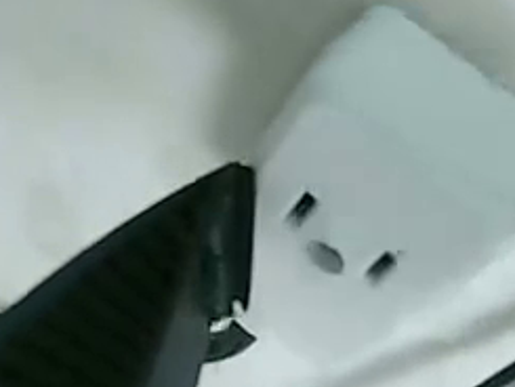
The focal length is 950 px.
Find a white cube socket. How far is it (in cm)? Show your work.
Position in the image: (402, 160)
Edges: (269, 132), (476, 272)
Size in pixels = √((476 − 269)² + (272 − 132)²) = 250 px
Physical size ≈ 3.1 cm
Depth = focal length × physical size ÷ size in pixels = 950 × 3.1 ÷ 250 = 11.8 cm
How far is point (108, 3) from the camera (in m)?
0.13
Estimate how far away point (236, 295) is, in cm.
12.4
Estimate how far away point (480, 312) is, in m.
0.16
